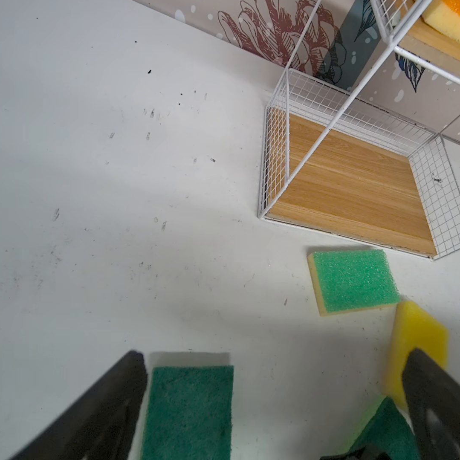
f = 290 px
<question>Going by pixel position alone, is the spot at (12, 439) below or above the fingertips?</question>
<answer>Below.</answer>
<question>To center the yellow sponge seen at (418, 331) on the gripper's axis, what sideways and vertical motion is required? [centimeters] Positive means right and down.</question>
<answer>(18.7, 21.6)</answer>
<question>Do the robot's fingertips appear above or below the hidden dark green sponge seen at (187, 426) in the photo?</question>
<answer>Above.</answer>
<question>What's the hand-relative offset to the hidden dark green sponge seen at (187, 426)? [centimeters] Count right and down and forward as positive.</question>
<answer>(-6.6, 16.5, 6.7)</answer>
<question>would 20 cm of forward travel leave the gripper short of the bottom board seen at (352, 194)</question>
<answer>Yes.</answer>
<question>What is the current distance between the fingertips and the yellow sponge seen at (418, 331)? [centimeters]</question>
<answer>34.3</answer>
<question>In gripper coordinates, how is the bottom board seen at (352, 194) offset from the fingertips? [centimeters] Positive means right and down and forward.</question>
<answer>(12.8, 10.7, 33.7)</answer>
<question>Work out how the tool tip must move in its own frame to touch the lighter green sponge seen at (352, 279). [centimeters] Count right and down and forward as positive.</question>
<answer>(10.4, 16.0, 21.8)</answer>
